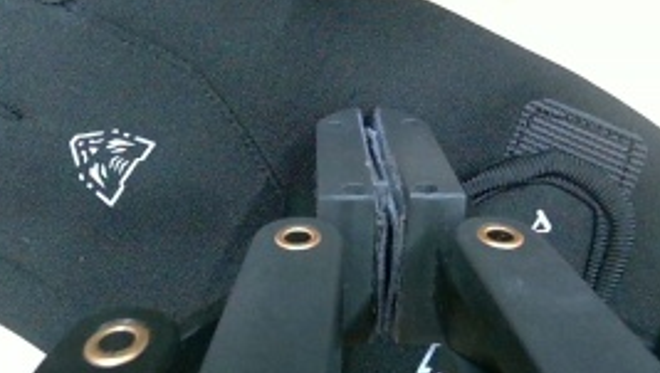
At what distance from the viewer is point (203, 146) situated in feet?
0.487

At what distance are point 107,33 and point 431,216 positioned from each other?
0.415 ft

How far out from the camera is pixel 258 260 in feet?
0.242

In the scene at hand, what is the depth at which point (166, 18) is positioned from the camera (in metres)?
0.164

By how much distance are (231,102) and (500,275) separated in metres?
0.105

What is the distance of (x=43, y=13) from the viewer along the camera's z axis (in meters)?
0.165

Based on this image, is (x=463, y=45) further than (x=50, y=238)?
Yes

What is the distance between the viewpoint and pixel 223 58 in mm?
160

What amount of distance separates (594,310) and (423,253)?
0.098 feet

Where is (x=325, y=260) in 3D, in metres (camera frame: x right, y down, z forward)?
(-0.001, 0.010, 0.073)

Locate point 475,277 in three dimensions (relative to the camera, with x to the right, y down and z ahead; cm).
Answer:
(1.9, 1.2, 7.1)

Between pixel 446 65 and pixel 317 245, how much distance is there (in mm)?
101

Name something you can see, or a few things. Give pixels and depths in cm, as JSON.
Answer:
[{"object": "glove", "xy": [53, 53], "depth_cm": 16.0}]

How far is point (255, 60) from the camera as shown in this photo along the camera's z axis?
0.159 meters

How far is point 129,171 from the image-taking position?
144 mm

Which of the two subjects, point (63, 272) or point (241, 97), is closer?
point (63, 272)

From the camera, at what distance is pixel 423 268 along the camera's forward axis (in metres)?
0.088

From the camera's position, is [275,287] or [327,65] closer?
[275,287]
